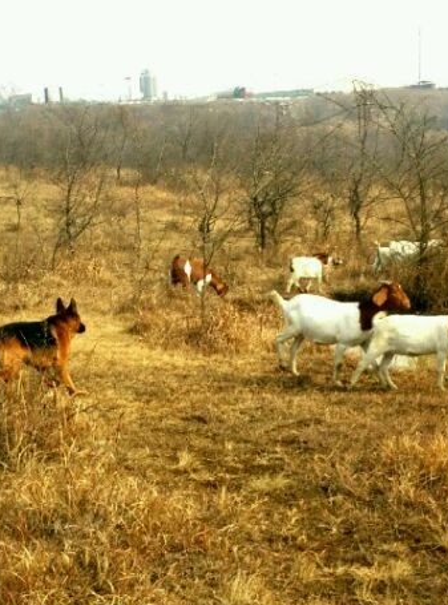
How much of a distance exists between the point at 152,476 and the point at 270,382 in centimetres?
312

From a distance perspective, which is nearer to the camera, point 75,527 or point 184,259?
point 75,527

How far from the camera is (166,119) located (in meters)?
47.5

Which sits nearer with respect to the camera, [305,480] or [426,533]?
[426,533]

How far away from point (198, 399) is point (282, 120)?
19264 millimetres

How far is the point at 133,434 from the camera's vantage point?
22.3ft

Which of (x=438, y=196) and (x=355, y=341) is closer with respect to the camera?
(x=355, y=341)

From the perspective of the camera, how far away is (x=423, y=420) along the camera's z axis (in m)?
7.08

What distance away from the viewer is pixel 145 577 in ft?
13.9

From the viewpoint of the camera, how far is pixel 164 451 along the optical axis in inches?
250

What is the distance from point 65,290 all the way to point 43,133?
31.6m

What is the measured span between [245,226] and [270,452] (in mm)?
15967

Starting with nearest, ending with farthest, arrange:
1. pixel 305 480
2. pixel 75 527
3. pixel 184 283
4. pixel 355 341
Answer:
pixel 75 527 < pixel 305 480 < pixel 355 341 < pixel 184 283

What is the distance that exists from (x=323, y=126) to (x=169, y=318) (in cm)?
2580

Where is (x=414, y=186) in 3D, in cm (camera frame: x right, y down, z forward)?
(331, -201, 1410)

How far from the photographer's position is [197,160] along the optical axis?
28.3 metres

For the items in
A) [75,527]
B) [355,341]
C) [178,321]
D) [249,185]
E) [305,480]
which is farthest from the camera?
[249,185]

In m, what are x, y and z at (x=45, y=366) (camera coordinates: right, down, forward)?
(-1.61, 0.58, 7.46)

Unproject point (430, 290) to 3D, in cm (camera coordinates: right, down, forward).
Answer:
(336, -20, 1323)

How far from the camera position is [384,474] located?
5682mm

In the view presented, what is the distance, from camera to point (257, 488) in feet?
18.4

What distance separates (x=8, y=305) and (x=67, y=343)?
5004mm

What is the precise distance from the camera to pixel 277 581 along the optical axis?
14.2 ft
